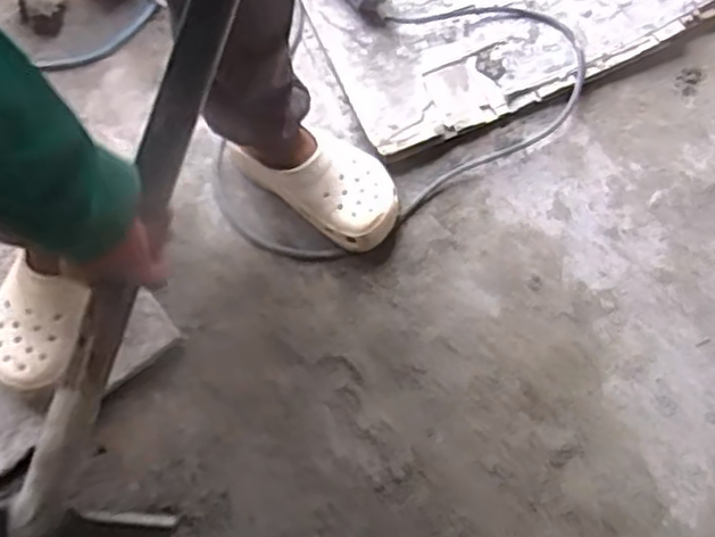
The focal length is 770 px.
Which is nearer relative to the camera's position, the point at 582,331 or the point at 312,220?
the point at 582,331

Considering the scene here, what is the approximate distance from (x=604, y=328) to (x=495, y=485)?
224 millimetres

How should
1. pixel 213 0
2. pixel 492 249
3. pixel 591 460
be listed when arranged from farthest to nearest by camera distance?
pixel 492 249 > pixel 591 460 > pixel 213 0

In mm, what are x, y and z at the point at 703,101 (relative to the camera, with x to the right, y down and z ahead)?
(471, -227, 971)

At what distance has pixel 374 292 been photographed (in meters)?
0.977

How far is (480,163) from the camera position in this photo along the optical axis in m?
1.010

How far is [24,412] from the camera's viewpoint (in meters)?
0.980

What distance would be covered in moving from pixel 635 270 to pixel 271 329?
1.501ft

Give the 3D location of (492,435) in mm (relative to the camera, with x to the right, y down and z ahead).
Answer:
(162, 191, 902)

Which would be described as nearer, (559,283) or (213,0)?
(213,0)

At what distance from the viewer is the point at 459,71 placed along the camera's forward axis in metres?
1.034

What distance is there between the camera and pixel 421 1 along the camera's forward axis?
108.0cm

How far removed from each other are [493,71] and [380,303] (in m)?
0.352

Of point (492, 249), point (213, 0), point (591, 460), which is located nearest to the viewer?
point (213, 0)

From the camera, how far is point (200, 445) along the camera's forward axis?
0.940 meters

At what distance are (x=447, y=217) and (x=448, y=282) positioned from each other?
0.281 ft

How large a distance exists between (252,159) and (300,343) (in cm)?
24.5

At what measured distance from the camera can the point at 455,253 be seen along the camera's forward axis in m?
0.973

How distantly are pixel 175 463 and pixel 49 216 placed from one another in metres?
0.477

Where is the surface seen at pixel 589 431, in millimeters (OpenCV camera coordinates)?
(272, 188, 881)

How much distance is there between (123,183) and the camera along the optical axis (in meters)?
0.587

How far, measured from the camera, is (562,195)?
38.29 inches

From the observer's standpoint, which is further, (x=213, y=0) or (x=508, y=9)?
(x=508, y=9)
